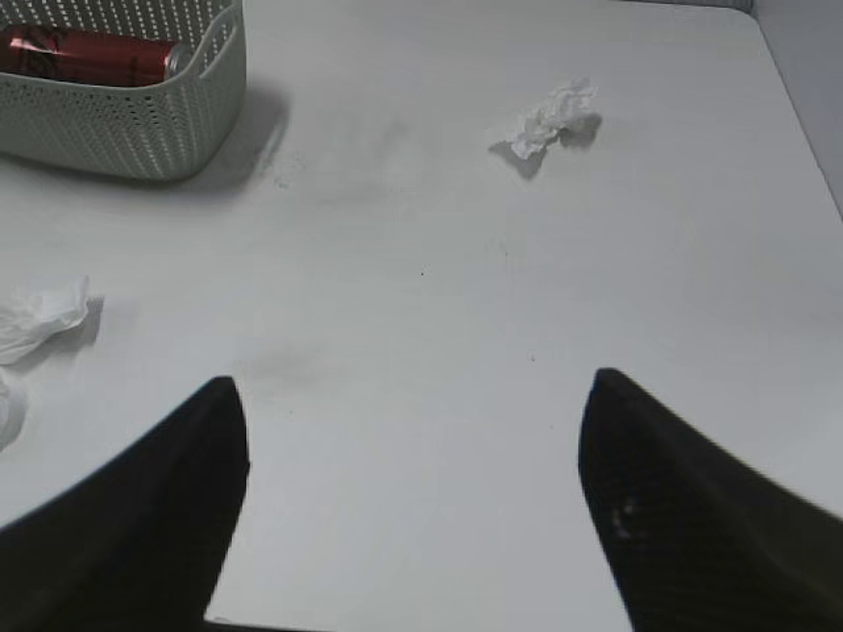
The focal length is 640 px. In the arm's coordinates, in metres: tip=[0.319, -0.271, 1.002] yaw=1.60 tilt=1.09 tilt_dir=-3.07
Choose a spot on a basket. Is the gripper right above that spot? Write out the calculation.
Basket: at (132, 124)
Spot straight below the gripper: below the picture
Error right in the picture: about -0.182 m
Error up in the picture: about 0.278 m
Picture right, in the arm's axes = (cos(yaw), sin(yaw)) = (cos(1.60), sin(1.60)) = (-0.029, 1.000)
Picture up, in the arm's axes = (-sin(yaw), cos(yaw)) = (-1.000, -0.029)
Move = error right * picture right + error up * picture up = -0.182 * (-0.029, 1.000) + 0.278 * (-1.000, -0.029) = (-0.273, -0.190) m
Goal = tip + move = (0.319, -0.271) + (-0.273, -0.190) = (0.046, -0.461) m
Distance to move = sqrt((-0.273)^2 + (-0.190)^2) = 0.333 m
Lined up (within 0.02 m)? 0.333 >= 0.02, so no
